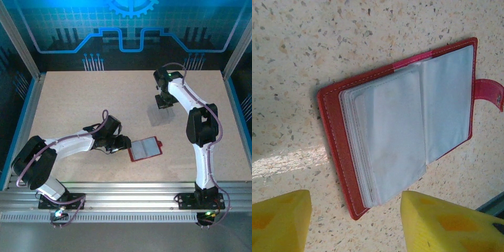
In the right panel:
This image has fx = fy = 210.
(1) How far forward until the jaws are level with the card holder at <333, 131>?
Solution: Roughly 4.1 cm ahead of the tips.
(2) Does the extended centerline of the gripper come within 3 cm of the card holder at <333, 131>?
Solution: yes
